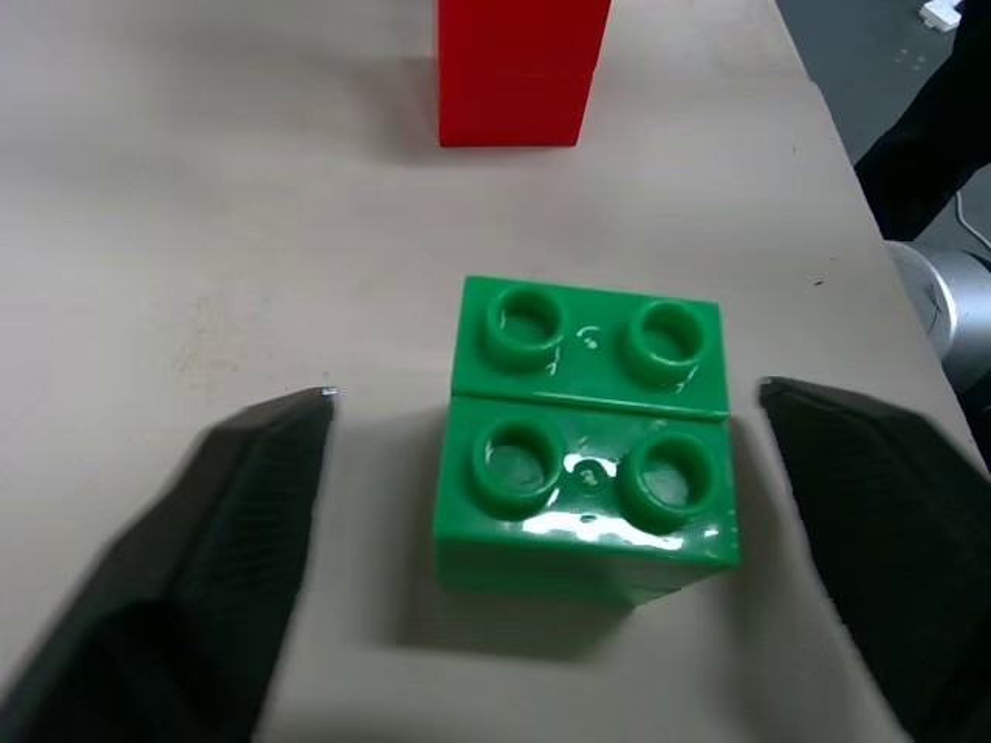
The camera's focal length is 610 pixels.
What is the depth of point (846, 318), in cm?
12.2
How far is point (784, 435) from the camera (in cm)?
9.2
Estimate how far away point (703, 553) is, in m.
0.070
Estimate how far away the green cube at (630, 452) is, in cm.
7.4
